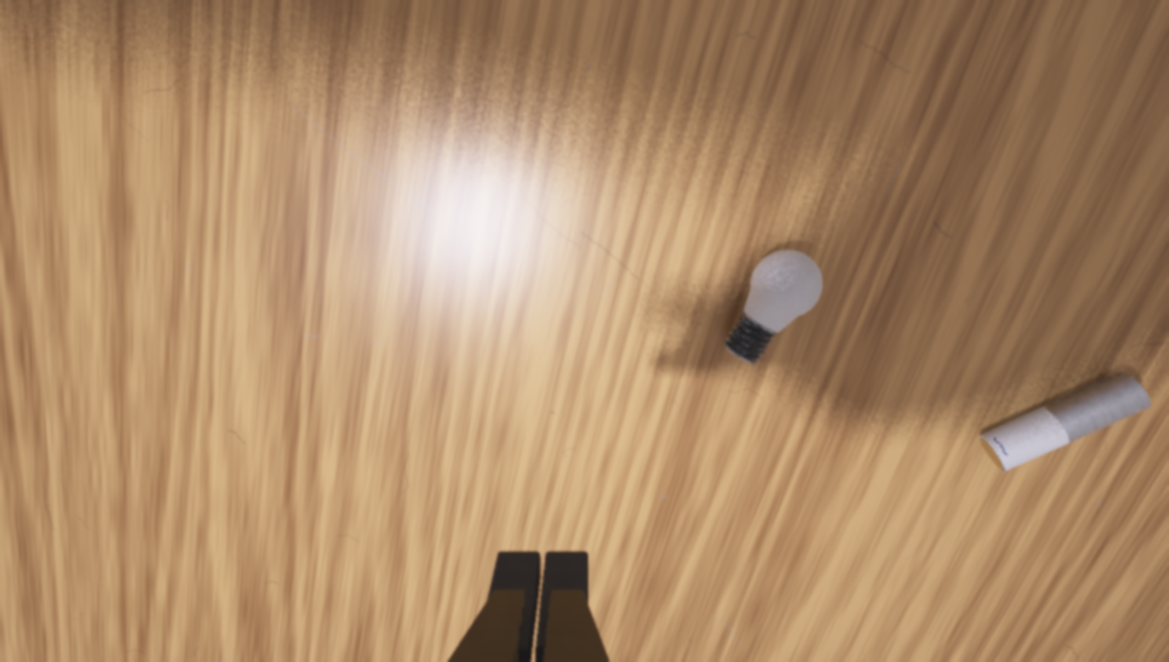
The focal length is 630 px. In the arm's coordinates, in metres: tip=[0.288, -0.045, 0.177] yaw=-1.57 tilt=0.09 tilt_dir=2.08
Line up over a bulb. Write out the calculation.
Bulb: at (774, 301)
Going straight down, the gripper lands at: (583, 380)
Offset right in the image ≈ 0.064 m
Offset up in the image ≈ 0.038 m
Image right, in the arm's axes = (cos(yaw), sin(yaw)) = (cos(-1.57), sin(-1.57)) = (0.001, -1.000)
Image up, in the arm's axes = (-sin(yaw), cos(yaw)) = (1.000, 0.001)
Move = offset right × image right + offset up × image up = 0.064 × (0.001, -1.000) + 0.038 × (1.000, 0.001) = (0.038, -0.064) m
Target = tip + move = (0.288, -0.045) + (0.038, -0.064) = (0.326, -0.109) m
Distance to move = √(0.038² + (-0.064)²) = 0.074 m
Lined up before moving (within 0.02 m)? 0.074 ≥ 0.02, so no
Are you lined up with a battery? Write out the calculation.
Battery: at (1064, 421)
Going straight down, the gripper lands at: (583, 380)
Offset right in the image ≈ 0.167 m
Offset up in the image ≈ -0.005 m
Image right, in the arm's axes = (cos(yaw), sin(yaw)) = (cos(-1.57), sin(-1.57)) = (0.001, -1.000)
Image up, in the arm's axes = (-sin(yaw), cos(yaw)) = (1.000, 0.001)
Move = offset right × image right + offset up × image up = 0.167 × (0.001, -1.000) + (-0.005) × (1.000, 0.001) = (-0.005, -0.167) m
Target = tip + move = (0.288, -0.045) + (-0.005, -0.167) = (0.283, -0.212) m
Distance to move = √((-0.005)² + (-0.167)²) = 0.167 m
Lined up (within 0.02 m)? 0.167 ≥ 0.02, so no
